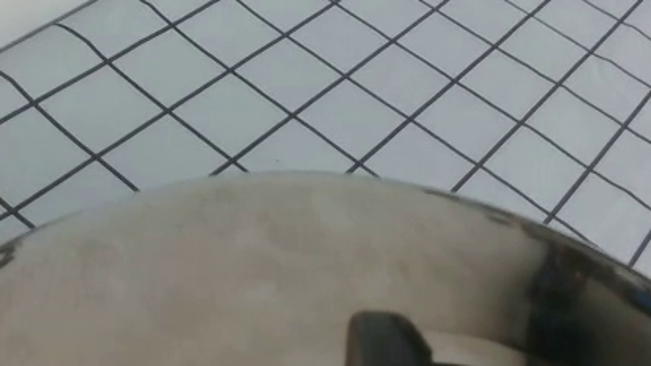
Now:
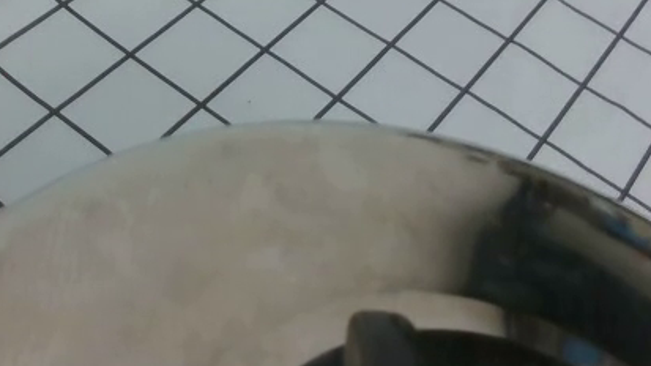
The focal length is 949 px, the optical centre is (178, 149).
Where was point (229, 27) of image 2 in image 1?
[260, 93]
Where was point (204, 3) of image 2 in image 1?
[237, 70]
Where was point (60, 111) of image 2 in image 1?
[101, 157]
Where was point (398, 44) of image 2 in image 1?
[416, 119]
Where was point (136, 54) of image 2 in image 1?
[173, 111]
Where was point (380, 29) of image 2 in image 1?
[400, 104]
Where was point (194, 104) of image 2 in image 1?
[226, 160]
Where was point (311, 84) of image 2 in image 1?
[335, 149]
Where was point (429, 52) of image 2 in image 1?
[445, 128]
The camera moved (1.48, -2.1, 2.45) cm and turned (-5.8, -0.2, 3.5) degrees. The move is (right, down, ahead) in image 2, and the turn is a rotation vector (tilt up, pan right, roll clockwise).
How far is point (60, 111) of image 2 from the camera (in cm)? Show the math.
In image 1: (101, 157)
Lens distortion: small
Corrected for the turn = (101, 157) rotated by (5.8, 0.2, -3.5) degrees = (102, 65)
Parallax in y = 65 − 111 = -46 px
Pixels from centre = 65 − 149 = -84 px
Depth = (focal length × move down − pixels from centre × move ahead) / parallax = (949 × (-2.1) − (-84) × 2.45) / (-46) = (-1992.9 − (-205.8)) / (-46) = -1787.1 / (-46) = 38.9 cm
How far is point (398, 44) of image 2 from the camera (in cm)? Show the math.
In image 1: (416, 119)
Lens distortion: small
Corrected for the turn = (416, 119) rotated by (5.8, 0.2, -3.5) degrees = (416, 7)
Parallax in y = 7 − 44 = -37 px
Pixels from centre = 7 − 149 = -142 px
Depth = (focal length × move down − pixels from centre × move ahead) / parallax = (949 × (-2.1) − (-142) × 2.45) / (-37) = (-1992.9 − (-347.9)) / (-37) = -1645 / (-37) = 44.5 cm
